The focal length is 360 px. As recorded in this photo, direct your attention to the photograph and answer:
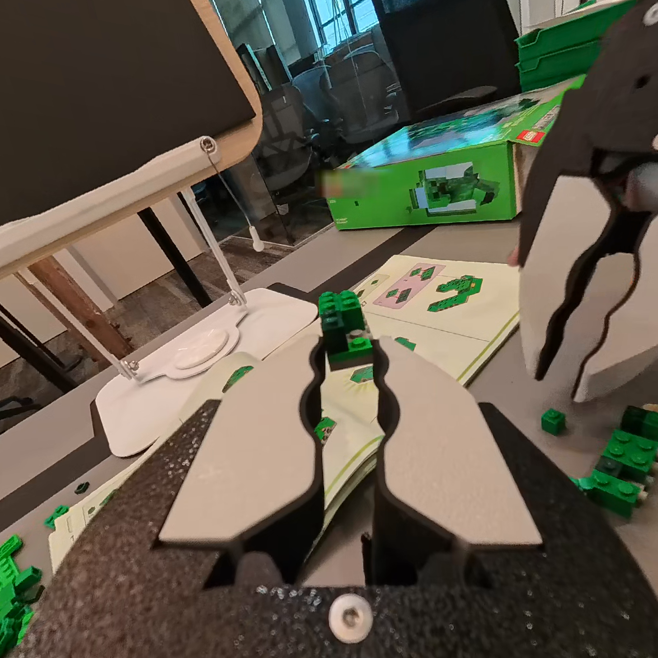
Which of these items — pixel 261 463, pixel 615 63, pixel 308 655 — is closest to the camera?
pixel 308 655

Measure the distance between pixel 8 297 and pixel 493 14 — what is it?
3.592 m

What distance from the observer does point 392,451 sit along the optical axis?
0.077 metres

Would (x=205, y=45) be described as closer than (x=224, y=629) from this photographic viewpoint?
No

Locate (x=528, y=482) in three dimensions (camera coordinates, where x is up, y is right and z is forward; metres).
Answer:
(-0.031, 0.040, 0.069)

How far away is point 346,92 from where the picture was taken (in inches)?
132.86

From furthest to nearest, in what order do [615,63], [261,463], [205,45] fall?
1. [205,45]
2. [615,63]
3. [261,463]

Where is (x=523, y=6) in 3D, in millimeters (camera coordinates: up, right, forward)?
(2785, 1714, 3415)

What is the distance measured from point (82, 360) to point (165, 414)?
2678 mm

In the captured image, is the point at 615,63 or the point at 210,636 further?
the point at 615,63

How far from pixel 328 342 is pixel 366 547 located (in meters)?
0.109

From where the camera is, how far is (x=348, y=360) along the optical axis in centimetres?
12.7

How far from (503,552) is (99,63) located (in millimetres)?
386

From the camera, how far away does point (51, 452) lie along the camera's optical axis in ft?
1.143

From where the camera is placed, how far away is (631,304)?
0.139 metres

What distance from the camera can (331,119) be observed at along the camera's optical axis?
3543 mm

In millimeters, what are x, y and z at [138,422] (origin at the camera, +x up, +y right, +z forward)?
(-86, -170, 329)

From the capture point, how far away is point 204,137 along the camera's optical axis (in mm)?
317

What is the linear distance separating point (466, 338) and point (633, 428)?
11.9cm

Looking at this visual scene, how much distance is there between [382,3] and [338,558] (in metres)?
1.424

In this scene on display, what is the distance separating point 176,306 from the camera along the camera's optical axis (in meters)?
2.750

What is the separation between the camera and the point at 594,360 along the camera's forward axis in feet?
0.489
